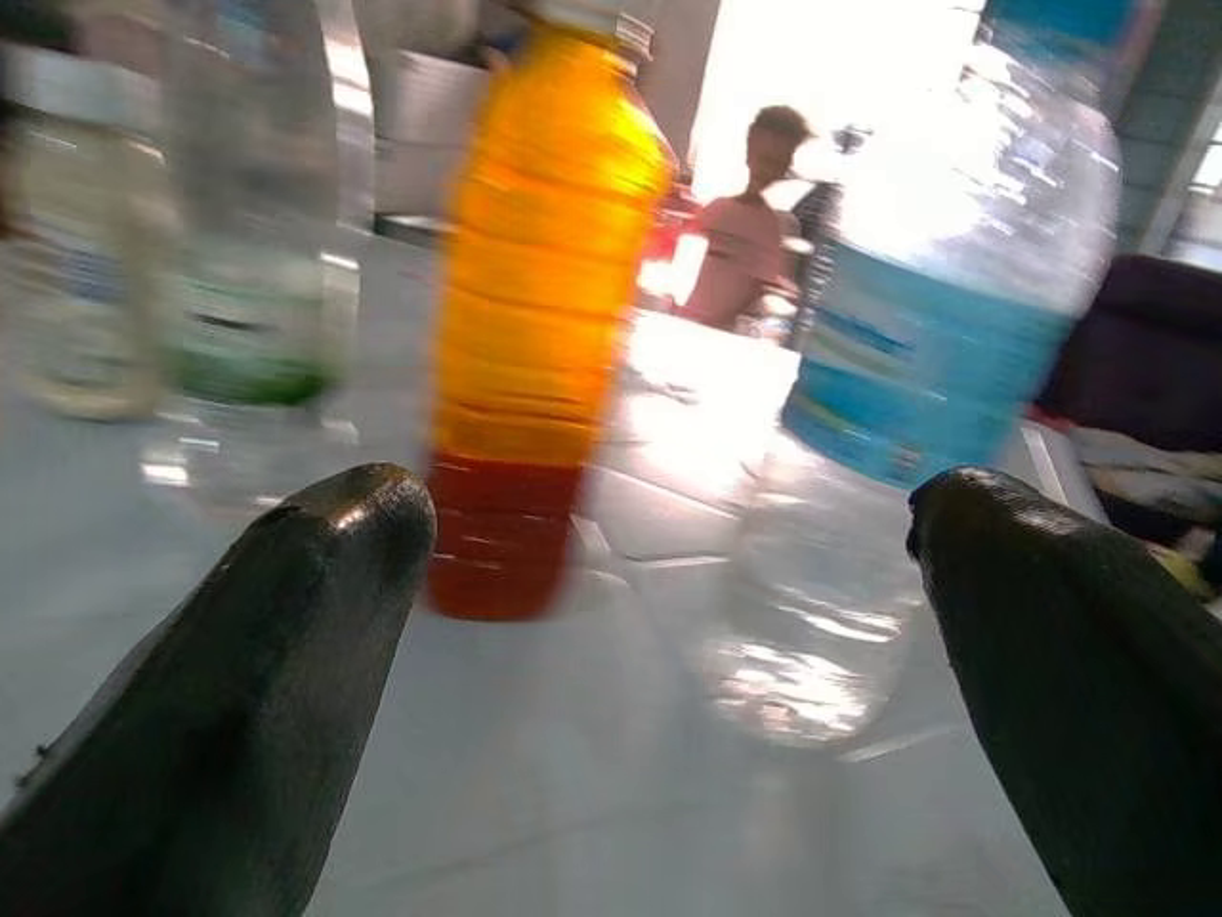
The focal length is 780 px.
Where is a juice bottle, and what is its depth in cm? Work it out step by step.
Location: (526, 325)
Edge pixels: (444, 288), (625, 338)
Size in pixels = √((625 − 444)² + (338 − 288)²) = 188 px
Real size ≈ 5.4 cm
Depth = focal length × real size / size in pixels = 780 × 5.4 / 188 = 22.4 cm
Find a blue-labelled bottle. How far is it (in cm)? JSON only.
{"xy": [915, 383], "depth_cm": 18.6}
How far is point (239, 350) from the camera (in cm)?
24.1
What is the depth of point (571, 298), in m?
0.22
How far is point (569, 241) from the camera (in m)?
0.21
